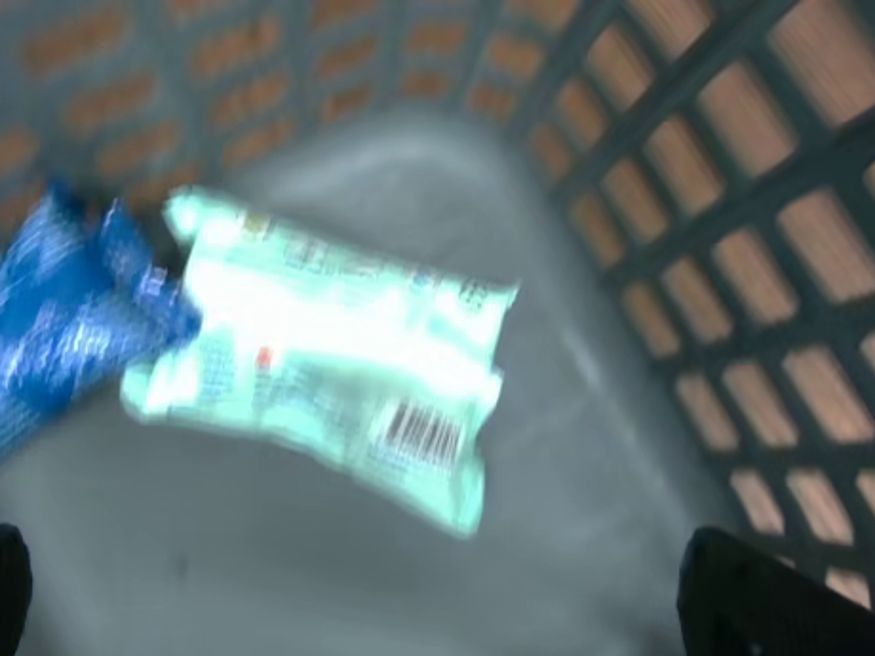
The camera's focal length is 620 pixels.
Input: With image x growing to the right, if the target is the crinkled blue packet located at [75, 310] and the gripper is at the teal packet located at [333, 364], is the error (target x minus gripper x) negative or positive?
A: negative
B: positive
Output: A
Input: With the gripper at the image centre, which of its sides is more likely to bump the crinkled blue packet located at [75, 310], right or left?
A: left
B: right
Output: A
